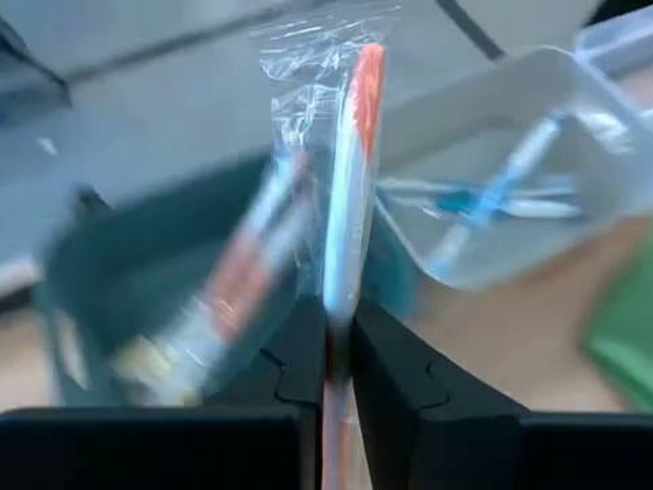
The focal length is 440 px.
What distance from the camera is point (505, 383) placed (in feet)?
1.03

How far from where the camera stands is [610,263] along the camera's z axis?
35.8 cm

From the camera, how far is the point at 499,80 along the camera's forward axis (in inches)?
13.90

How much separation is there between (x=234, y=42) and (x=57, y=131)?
72.1cm

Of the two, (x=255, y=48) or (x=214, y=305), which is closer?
(x=214, y=305)

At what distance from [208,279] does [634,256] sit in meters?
0.32

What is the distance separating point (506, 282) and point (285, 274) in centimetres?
17.3

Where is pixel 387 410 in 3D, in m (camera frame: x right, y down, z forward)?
(0.009, 0.025, 0.068)

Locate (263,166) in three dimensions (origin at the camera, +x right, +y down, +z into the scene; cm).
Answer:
(-4.4, -5.4, 30.3)

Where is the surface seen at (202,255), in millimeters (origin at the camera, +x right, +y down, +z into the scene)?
(-96, 8, 333)

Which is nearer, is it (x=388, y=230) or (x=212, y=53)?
(x=388, y=230)

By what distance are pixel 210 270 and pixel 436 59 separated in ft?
5.29

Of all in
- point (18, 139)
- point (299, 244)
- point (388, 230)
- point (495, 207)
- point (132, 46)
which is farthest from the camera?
point (132, 46)

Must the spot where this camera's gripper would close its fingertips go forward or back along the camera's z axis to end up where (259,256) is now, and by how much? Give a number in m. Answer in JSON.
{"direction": "forward", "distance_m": 0.175}

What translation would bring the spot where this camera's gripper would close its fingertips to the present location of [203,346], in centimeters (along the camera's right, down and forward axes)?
(-8.1, 4.5, 16.5)

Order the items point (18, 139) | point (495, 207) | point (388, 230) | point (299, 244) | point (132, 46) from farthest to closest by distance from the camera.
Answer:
point (132, 46) → point (18, 139) → point (495, 207) → point (299, 244) → point (388, 230)

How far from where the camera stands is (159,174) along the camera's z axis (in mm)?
1374

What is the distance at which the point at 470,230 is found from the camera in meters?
0.35

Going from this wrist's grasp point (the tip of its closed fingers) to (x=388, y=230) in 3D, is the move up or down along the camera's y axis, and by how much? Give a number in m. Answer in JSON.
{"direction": "up", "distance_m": 0.029}

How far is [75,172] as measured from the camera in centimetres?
135.9

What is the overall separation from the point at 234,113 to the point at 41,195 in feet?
2.22

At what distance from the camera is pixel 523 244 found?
0.36 meters

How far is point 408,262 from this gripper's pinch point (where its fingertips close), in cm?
16.5

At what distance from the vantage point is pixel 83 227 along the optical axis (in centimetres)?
26.8

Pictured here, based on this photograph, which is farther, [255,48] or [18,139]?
[255,48]

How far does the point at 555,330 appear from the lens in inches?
13.11
